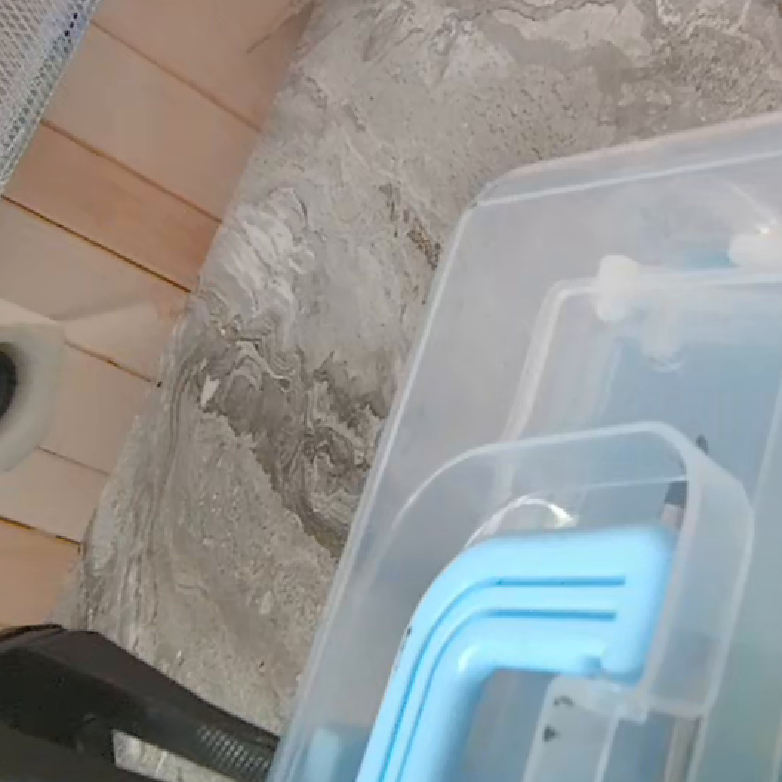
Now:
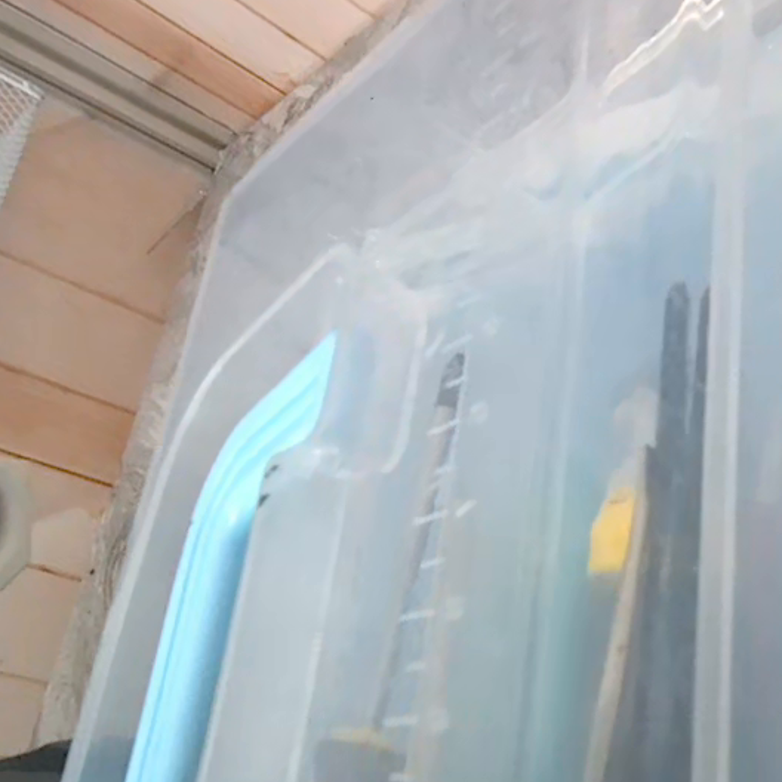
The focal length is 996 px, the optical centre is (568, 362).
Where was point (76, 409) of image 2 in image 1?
[156, 204]
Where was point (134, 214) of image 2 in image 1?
[237, 4]
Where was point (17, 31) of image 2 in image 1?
out of view
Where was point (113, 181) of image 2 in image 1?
out of view
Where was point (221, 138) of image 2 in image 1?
out of view
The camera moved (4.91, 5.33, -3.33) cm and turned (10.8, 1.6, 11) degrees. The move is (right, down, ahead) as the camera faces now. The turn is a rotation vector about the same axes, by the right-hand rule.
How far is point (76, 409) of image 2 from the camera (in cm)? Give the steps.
Same point in image 1: (156, 204)
Lens distortion: small, but non-square pixels can throw off triangulation
Depth ≈ 74.6 cm
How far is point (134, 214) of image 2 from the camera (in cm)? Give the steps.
Same point in image 1: (237, 4)
Lens distortion: small, but non-square pixels can throw off triangulation
Depth ≈ 79.0 cm
